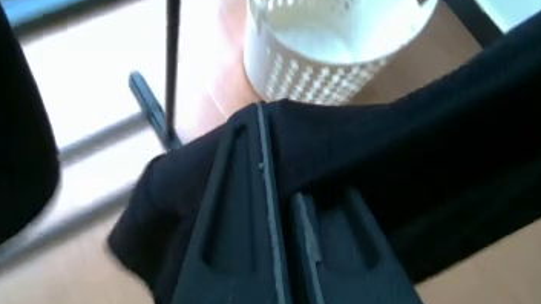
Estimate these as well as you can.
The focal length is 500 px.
Out of the surface at (471, 297) and the surface at (474, 11), which is closer in?

surface at (471, 297)

Which lies at the greater depth: the surface at (95, 86) or the surface at (259, 6)?

surface at (95, 86)

Which object, the surface at (0, 212) or the surface at (101, 267), has more distance to the camera?

surface at (101, 267)

Taking 2 feet as the threshold, is the surface at (365, 6) beyond it from the camera?

Yes.

